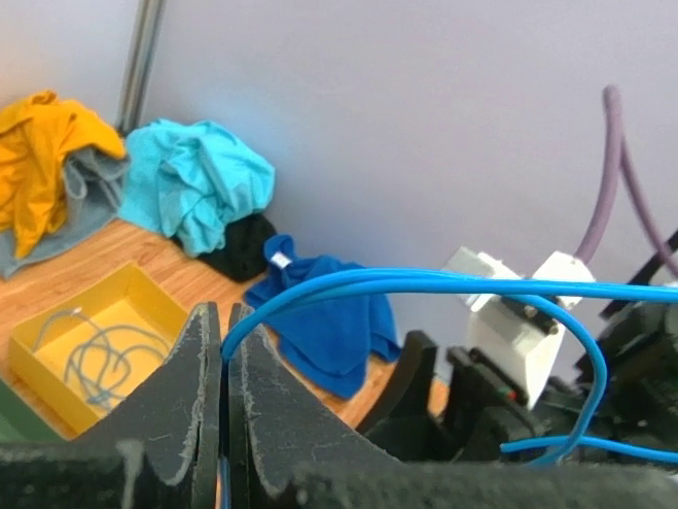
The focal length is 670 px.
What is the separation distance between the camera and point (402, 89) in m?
0.861

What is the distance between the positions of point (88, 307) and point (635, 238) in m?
0.623

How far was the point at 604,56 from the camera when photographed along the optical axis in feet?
2.419

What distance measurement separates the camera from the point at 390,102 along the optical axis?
0.877 metres

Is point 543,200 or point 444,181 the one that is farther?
point 444,181

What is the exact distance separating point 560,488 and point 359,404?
2.735 ft

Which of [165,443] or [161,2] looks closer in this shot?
[165,443]

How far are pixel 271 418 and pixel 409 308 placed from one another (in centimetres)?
89.7

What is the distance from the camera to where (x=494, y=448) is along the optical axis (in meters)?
0.328

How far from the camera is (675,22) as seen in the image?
2.286ft

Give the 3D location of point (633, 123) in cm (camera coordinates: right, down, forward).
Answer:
(30.2, -13.8, 75.0)

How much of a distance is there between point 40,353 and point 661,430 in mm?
605

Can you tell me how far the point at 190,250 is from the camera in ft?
2.989

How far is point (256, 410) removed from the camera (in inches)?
3.41

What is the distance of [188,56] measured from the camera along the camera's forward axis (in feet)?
3.321

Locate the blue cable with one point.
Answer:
(490, 283)

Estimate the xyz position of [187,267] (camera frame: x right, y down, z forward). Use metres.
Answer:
(-0.210, 0.018, 0.907)

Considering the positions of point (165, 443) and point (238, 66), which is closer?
point (165, 443)
